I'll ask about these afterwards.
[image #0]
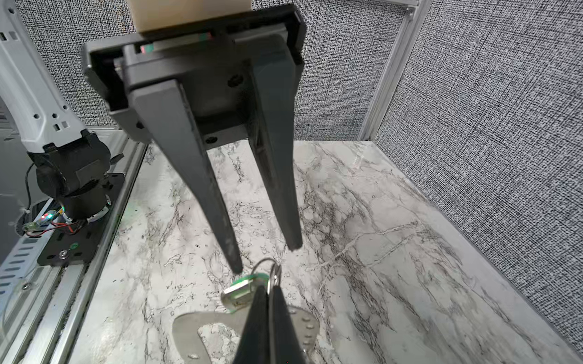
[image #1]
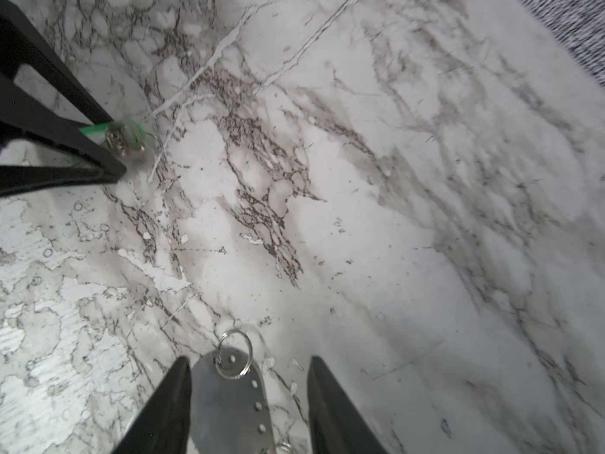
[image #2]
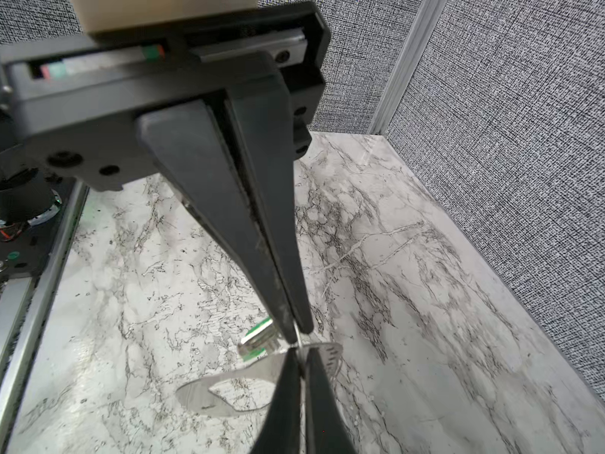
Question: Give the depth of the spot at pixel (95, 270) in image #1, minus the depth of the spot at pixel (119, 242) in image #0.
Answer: -0.220 m

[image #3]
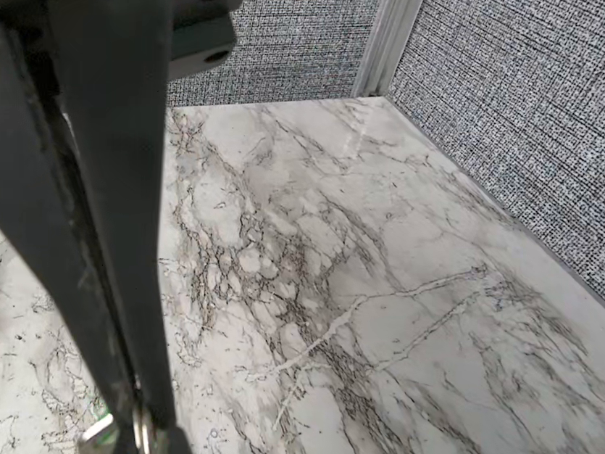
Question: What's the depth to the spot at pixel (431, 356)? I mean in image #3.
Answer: approx. 0.493 m

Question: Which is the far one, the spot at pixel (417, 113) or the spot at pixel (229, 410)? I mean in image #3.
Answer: the spot at pixel (417, 113)

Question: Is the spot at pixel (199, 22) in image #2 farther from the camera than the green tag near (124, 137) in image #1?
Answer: nope

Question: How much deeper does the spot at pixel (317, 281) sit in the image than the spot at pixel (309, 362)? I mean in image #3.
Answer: approx. 0.070 m

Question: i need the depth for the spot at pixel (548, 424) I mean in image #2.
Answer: approx. 0.345 m

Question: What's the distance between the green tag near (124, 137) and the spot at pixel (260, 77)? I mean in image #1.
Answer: approx. 0.111 m

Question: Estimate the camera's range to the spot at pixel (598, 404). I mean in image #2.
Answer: approx. 0.382 m

